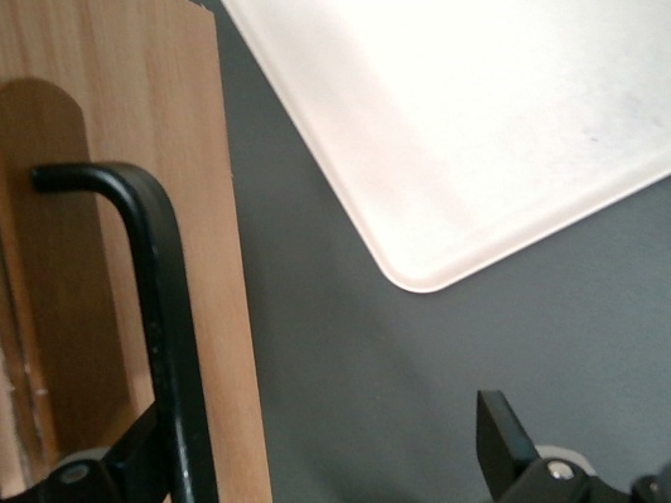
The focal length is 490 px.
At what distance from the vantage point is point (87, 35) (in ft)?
0.500

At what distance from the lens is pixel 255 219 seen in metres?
0.414

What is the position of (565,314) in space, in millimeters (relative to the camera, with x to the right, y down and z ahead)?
(173, 48, 359)

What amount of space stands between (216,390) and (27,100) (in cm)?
12.4

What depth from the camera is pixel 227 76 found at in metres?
0.390

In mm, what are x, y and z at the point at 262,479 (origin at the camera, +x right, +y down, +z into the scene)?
(-34, 108, 235)

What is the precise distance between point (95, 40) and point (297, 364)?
0.330m

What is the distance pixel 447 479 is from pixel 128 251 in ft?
1.197

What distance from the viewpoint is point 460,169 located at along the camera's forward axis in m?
0.353

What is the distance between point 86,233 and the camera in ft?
0.465

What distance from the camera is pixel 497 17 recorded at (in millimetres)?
322

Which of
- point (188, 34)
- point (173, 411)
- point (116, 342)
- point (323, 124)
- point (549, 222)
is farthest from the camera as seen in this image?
point (323, 124)

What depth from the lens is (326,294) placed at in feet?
1.351

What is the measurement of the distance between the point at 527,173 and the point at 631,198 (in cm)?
7.2

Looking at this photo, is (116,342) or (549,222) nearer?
(116,342)

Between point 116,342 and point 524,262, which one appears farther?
point 524,262

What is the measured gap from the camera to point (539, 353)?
1.219 feet
